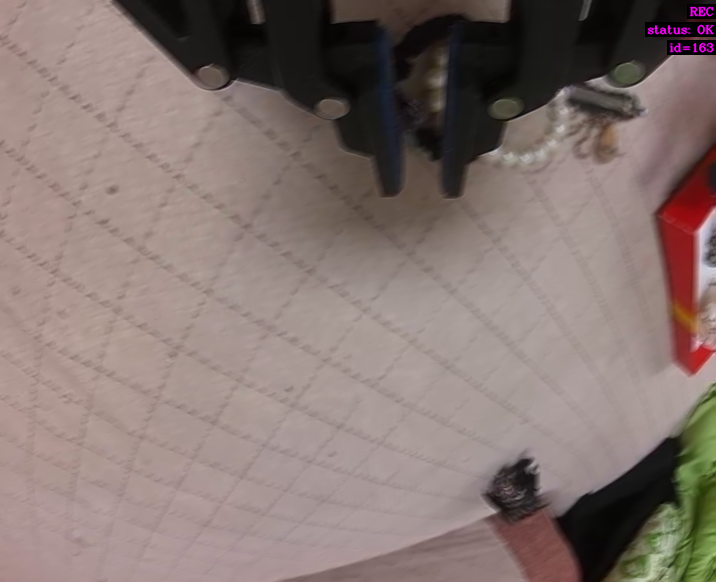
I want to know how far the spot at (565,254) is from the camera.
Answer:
208 millimeters
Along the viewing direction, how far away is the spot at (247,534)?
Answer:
261 millimeters
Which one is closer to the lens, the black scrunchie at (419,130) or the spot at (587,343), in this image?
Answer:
the black scrunchie at (419,130)
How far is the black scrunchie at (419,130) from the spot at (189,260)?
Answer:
107 millimeters
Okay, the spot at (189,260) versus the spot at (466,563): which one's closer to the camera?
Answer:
the spot at (189,260)
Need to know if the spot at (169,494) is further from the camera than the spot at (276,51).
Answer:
yep
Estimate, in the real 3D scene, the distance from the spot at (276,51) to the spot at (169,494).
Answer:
261 millimeters
